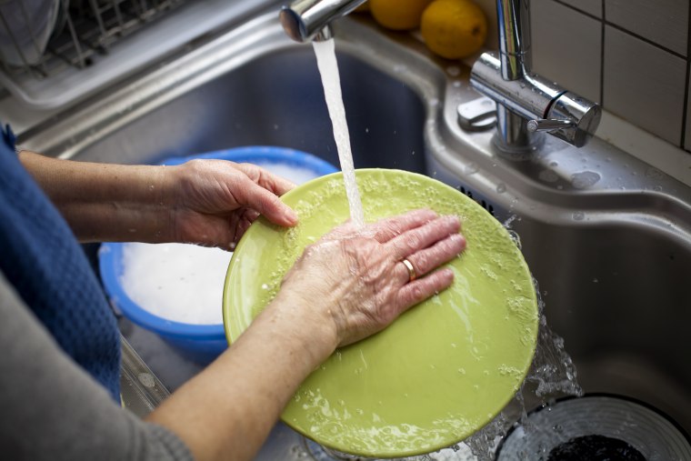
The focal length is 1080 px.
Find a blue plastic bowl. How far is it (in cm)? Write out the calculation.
Location: (178, 331)
Edges: (145, 327), (276, 147)
Apparent size = sqrt((276 - 145)^2 + (327 - 147)^2) = 223 px
True size ≈ 22.0 cm
Depth = focal length * true size / apparent size = 1080 * 22.0 / 223 = 106.5 cm
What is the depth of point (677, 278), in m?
0.965
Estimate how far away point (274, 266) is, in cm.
89.9
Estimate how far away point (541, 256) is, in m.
1.032
